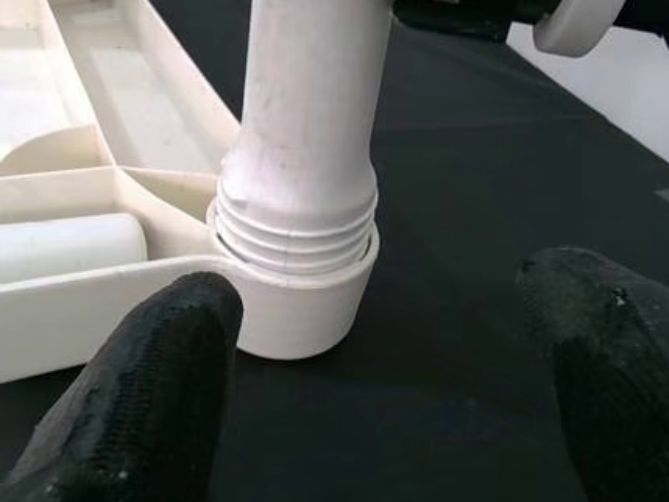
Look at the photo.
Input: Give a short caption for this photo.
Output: Gripper near a white tube and frame
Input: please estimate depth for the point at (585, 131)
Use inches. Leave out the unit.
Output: 16.1
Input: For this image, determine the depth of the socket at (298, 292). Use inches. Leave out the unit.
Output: 7.6
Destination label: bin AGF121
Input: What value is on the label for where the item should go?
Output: The label gives the destination as bin AGF121.
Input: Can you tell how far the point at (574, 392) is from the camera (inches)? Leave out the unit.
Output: 3.1
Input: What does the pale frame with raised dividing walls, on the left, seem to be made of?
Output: It seems to be made of molded plastic.
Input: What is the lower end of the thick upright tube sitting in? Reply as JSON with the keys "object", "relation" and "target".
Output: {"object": "upright tube", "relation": "in", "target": "round cup at the corner of the white frame"}
